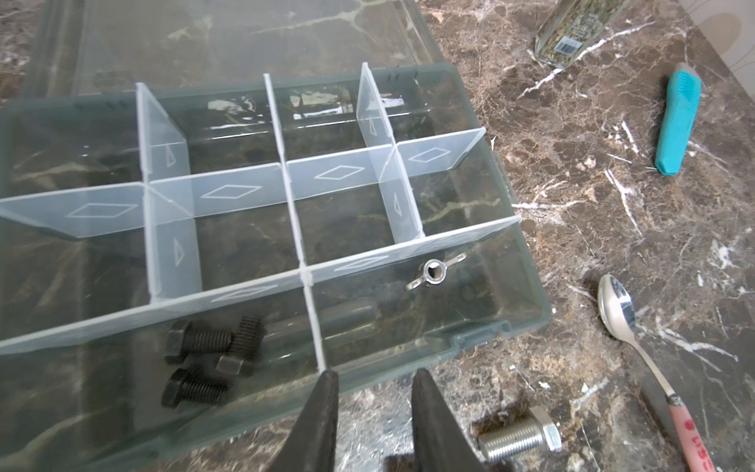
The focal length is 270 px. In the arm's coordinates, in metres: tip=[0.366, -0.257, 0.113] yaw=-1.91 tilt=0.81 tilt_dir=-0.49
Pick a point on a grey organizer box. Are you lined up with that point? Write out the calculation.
Grey organizer box: pixel (344, 320)
Where the gripper would land if it went straight down: (350, 361)
Offset right in the image ≈ -0.005 m
Offset up in the image ≈ 0.026 m
Image right, in the arm's axes = (cos(yaw), sin(yaw)) = (cos(-1.91), sin(-1.91)) = (-0.333, -0.943)
Image up, in the arm's axes = (-sin(yaw), cos(yaw)) = (0.943, -0.333)
Move = offset right × image right + offset up × image up = -0.005 × (-0.333, -0.943) + 0.026 × (0.943, -0.333) = (0.026, -0.004) m
Goal = tip + move = (0.366, -0.257) + (0.026, -0.004) = (0.392, -0.261) m
Length of the move = √(0.026² + (-0.004)²) = 0.026 m
Lined up (within 0.02 m)? 0.026 ≥ 0.02, so no
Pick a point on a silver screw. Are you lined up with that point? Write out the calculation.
Silver screw: pixel (533, 433)
Where the gripper would land if it went straight down: (350, 361)
Offset right in the image ≈ 0.124 m
Offset up in the image ≈ -0.043 m
Image right, in the arm's axes = (cos(yaw), sin(yaw)) = (cos(-1.91), sin(-1.91)) = (-0.333, -0.943)
Image up, in the arm's axes = (-sin(yaw), cos(yaw)) = (0.943, -0.333)
Move = offset right × image right + offset up × image up = 0.124 × (-0.333, -0.943) + (-0.043) × (0.943, -0.333) = (-0.082, -0.103) m
Goal = tip + move = (0.366, -0.257) + (-0.082, -0.103) = (0.284, -0.360) m
Length of the move = √((-0.082)² + (-0.103)²) = 0.132 m
Lined up (within 0.02 m)? 0.132 ≥ 0.02, so no
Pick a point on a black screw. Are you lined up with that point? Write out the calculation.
Black screw: pixel (205, 390)
Where the gripper would land if it went straight down: (350, 361)
Offset right in the image ≈ -0.088 m
Offset up in the image ≈ -0.013 m
Image right, in the arm's axes = (cos(yaw), sin(yaw)) = (cos(-1.91), sin(-1.91)) = (-0.333, -0.943)
Image up, in the arm's axes = (-sin(yaw), cos(yaw)) = (0.943, -0.333)
Move = offset right × image right + offset up × image up = -0.088 × (-0.333, -0.943) + (-0.013) × (0.943, -0.333) = (0.017, 0.087) m
Goal = tip + move = (0.366, -0.257) + (0.017, 0.087) = (0.383, -0.170) m
Length of the move = √(0.017² + 0.087²) = 0.089 m
Lined up (within 0.02 m)? 0.089 ≥ 0.02, so no
